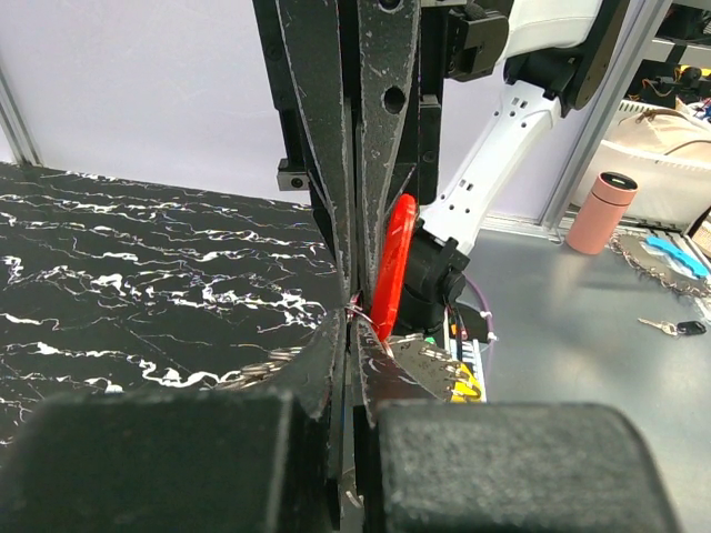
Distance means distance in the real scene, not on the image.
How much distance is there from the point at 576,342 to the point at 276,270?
0.444 meters

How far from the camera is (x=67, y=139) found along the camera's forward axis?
81.5 centimetres

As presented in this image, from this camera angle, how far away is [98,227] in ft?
2.249

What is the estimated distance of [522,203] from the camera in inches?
32.07

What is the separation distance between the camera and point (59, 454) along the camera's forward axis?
3.2 cm

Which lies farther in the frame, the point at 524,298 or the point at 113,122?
the point at 113,122

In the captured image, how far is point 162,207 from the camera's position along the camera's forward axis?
0.745 meters

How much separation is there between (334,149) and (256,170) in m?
0.696

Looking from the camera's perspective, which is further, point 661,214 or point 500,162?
point 661,214

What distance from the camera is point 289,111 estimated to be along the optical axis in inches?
7.31

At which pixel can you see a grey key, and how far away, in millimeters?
[669, 329], 639 millimeters

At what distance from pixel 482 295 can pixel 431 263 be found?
19.5 centimetres

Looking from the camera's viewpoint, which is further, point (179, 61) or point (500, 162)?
point (179, 61)

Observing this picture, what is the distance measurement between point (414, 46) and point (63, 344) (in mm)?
547

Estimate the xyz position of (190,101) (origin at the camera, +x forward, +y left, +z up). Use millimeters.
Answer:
(740, 287, 291)

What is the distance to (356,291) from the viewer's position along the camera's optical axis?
0.155 meters

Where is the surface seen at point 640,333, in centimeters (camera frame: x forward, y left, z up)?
(62.9, -41.6, -9.3)

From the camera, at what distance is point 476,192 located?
0.484m
